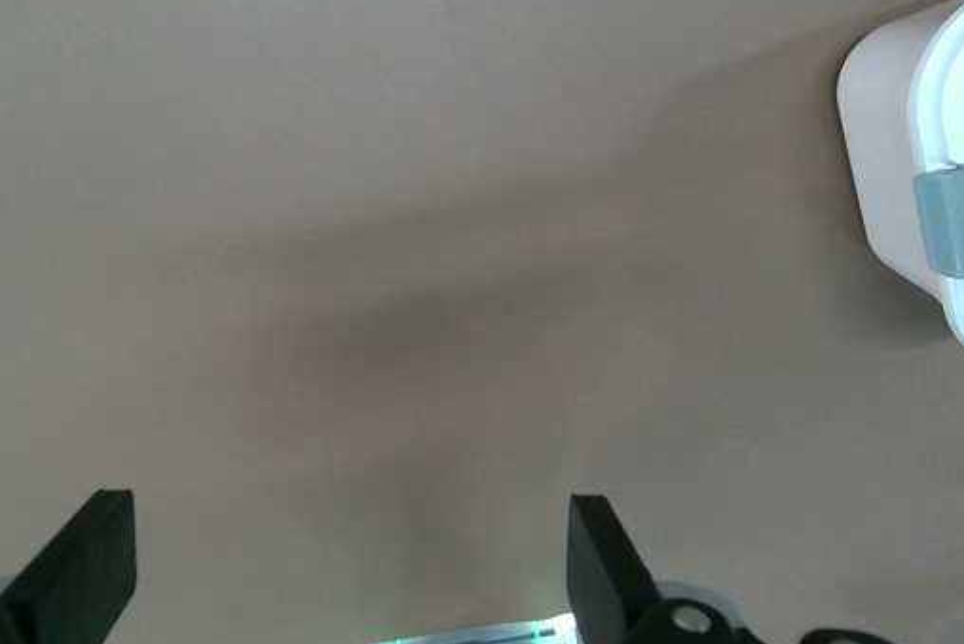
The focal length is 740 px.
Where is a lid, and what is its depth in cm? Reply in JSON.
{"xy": [957, 82], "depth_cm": 39.8}
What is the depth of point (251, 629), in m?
0.687
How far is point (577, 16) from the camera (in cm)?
52.6
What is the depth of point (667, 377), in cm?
60.4
